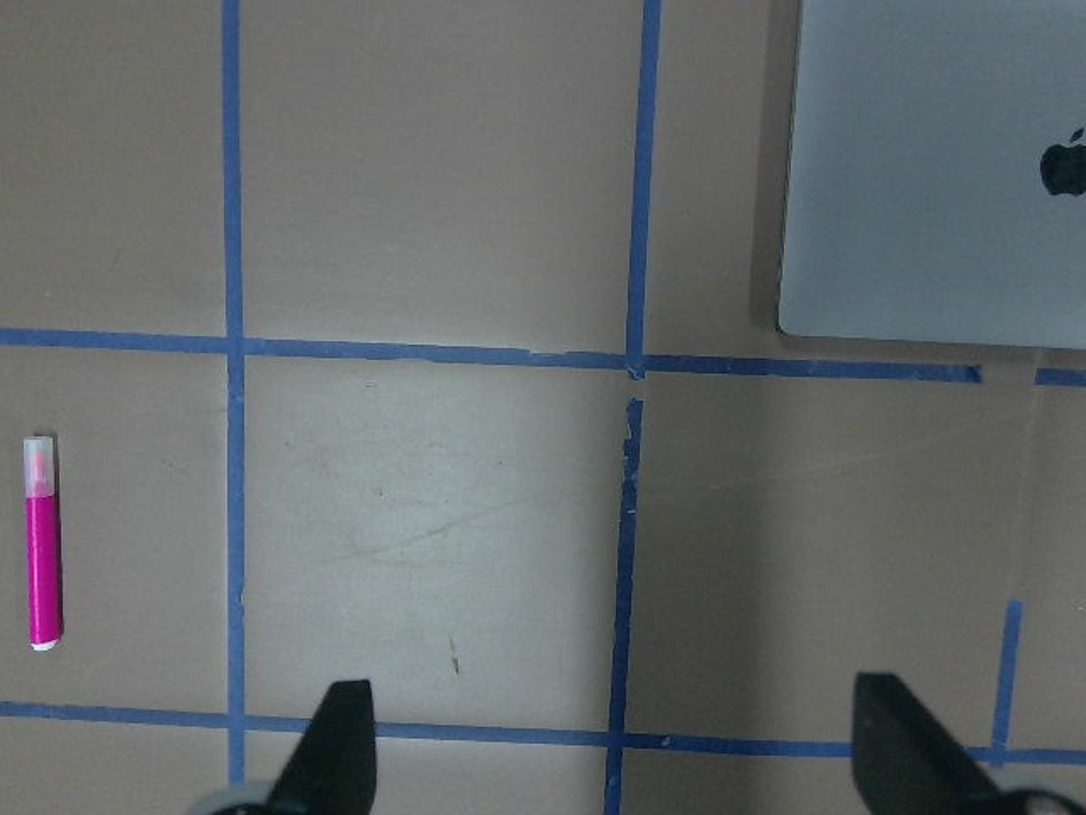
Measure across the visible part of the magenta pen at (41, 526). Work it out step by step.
Actual span ≈ 13.3 cm
Edges: (39, 436), (46, 649)
Span in the image = √((46 - 39)² + (649 - 436)²) = 213 px
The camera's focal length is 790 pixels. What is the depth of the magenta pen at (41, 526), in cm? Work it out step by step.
Depth = focal length · actual span / span in the image = 790 · 13.3 / 213 = 49.3 cm
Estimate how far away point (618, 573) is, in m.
0.49
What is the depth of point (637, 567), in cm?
48.5
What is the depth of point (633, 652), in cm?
49.2
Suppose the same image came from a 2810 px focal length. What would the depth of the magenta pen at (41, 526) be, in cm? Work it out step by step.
Depth = focal length · actual span / span in the image = 2810 · 13.3 / 213 = 175.5 cm
